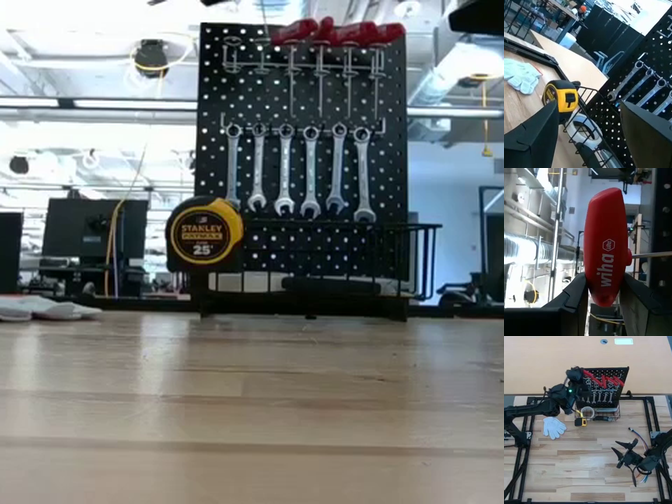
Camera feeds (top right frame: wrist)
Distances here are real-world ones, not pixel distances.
Can you estimate how far pixel 664,126 is from pixel 654,145?
Answer:
About 0.009 m.
Which is farther out, pixel 654,145 or pixel 581,144?
Answer:
Pixel 581,144.
How far does pixel 635,34 sit from pixel 581,144?
Answer:
About 4.147 m.
How long would a straight line from pixel 644,125 to pixel 597,25 be?
Answer:
About 4.691 m.
What is the distance between the camera and pixel 571,18?
Answer:
About 3.111 m.
